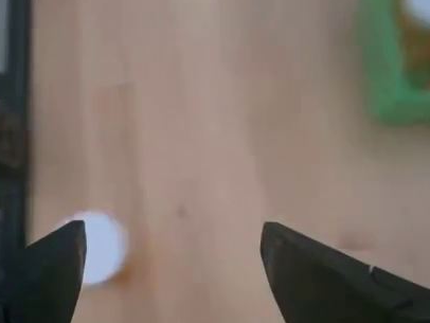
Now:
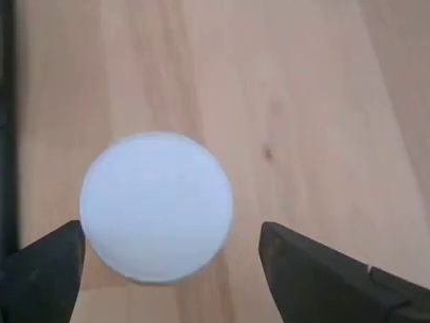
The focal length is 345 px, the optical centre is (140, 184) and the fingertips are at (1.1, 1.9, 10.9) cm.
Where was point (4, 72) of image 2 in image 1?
[23, 160]
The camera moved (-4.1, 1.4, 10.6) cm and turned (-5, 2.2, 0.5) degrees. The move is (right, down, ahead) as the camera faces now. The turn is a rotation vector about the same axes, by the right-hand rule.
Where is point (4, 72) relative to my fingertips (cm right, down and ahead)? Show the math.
Same point in image 1: (23, 160)
Lens distortion: small
Without the rotation = (23, 160) rotated by (5, -2.2, -0.5) degrees = (6, 130)
Parallax in y = 130 - 72 = 58 px
Pixels from centre = 130 - 184 = -54 px
Depth = (focal length * move down - pixels from centre * move ahead) / parallax = (345 * 1.4 - (-54) * 10.6) / 58 = (483 - (-572.4)) / 58 = 1055.4 / 58 = 18.2 cm
Right of the camera = (x - centre x) * depth / focal length = (4 - 140) * 18.2 / 345 = -7.2 cm
Down from the camera = (y - centre y) * depth / focal length = (72 - 184) * 18.2 / 345 = -5.9 cm
Offset = (right, down, depth) - fingertips = (-7.2, -5.9, 18.2) - (1.1, 1.9, 10.9) = (-8.3, -7.8, 7.3) cm
Between the fingers? no
